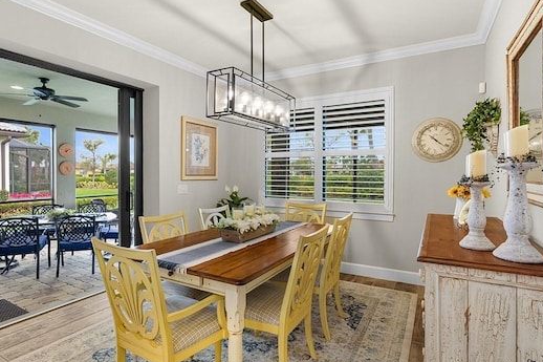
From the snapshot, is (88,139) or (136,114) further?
(88,139)

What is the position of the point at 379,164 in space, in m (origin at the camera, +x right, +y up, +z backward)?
(1.32, 0.21, -4.02)

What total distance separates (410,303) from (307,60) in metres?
3.00

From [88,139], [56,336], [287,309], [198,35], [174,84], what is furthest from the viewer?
[88,139]

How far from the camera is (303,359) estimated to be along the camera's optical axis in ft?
7.61

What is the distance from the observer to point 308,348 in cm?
242

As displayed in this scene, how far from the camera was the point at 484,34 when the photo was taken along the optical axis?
10.8 ft

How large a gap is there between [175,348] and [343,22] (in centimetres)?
300

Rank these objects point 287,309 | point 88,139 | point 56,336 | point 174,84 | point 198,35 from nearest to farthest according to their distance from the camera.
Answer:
point 287,309 → point 56,336 → point 198,35 → point 174,84 → point 88,139

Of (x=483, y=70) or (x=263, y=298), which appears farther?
(x=483, y=70)

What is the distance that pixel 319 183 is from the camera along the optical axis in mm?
4350

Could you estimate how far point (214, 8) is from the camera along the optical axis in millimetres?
2721

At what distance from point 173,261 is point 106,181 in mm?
5939

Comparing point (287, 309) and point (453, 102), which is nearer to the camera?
point (287, 309)

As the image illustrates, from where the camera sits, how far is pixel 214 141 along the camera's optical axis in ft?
15.0

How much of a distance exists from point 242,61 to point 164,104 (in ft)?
3.75

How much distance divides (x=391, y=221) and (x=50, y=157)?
641 centimetres

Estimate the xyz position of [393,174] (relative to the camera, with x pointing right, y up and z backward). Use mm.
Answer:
(1449, 82, -3923)

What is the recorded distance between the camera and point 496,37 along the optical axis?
2.87 m

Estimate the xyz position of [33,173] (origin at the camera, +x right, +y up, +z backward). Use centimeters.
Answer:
(-470, 15, -602)

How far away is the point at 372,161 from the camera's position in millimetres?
4064

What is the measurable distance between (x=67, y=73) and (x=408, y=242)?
411 centimetres

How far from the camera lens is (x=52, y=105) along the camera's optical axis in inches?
239
